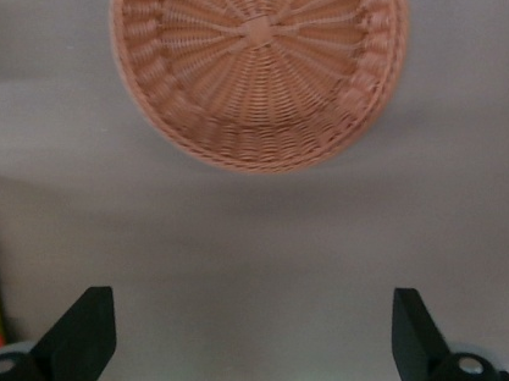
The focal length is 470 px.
vertical distance from gripper axis to the basket at (x=260, y=33) (end-effector frame)? A rough figure will do. -> 110 mm up.
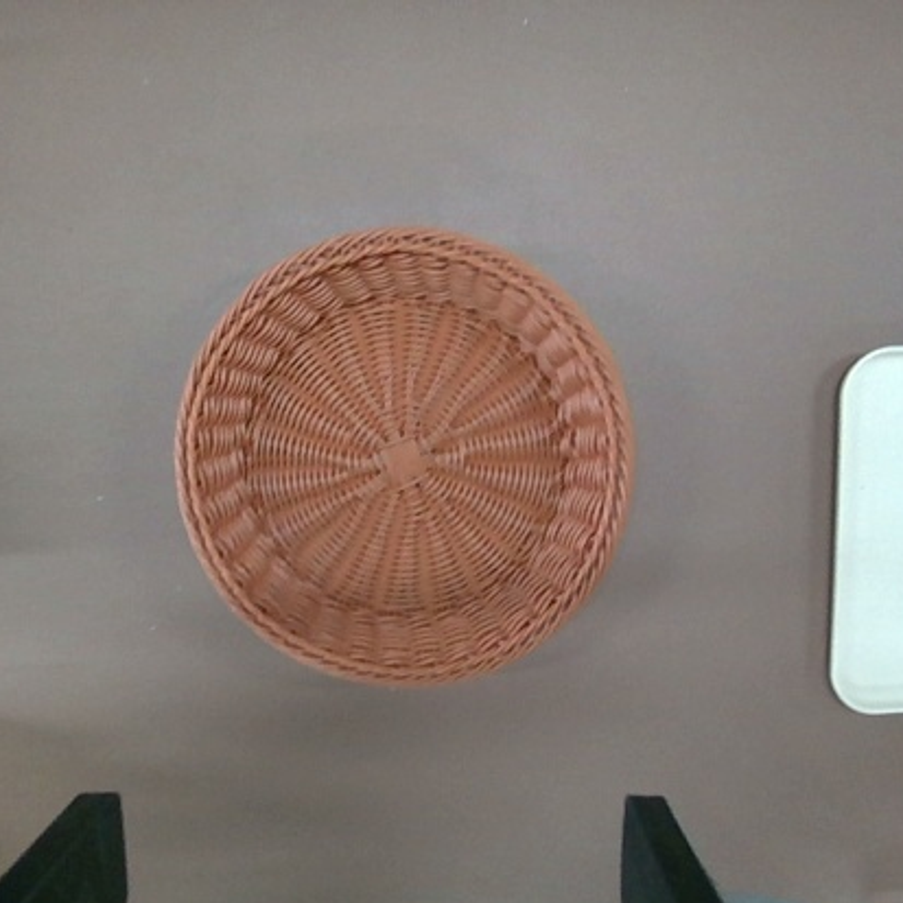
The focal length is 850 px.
vertical distance from gripper axis to the round reddish-brown basket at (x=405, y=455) (end-effector frame)? A rough figure will do. -> 36 mm up.
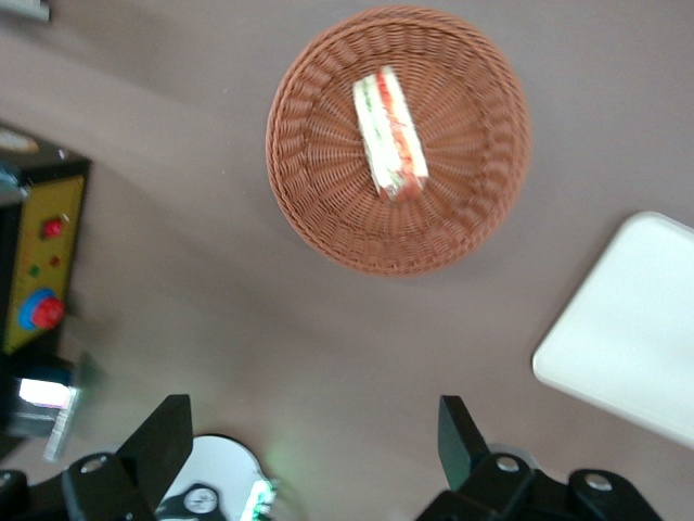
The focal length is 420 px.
vertical distance from gripper axis to the basket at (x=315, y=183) (end-effector frame)? A rough figure will do. -> 93 mm up.
